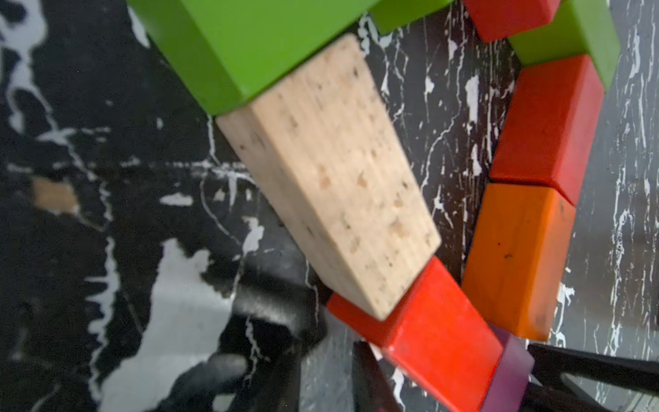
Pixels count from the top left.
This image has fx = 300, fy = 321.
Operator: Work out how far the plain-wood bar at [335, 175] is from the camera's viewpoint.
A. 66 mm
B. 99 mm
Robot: A
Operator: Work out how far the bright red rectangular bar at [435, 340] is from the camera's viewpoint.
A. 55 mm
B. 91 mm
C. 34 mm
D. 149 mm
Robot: B
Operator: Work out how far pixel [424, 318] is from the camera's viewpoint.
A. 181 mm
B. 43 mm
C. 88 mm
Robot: C
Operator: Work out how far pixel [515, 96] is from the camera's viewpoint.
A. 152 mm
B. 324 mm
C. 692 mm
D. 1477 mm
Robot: A
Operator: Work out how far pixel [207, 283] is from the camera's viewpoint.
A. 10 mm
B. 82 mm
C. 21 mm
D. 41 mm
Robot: B
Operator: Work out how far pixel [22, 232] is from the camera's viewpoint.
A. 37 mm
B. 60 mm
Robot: B
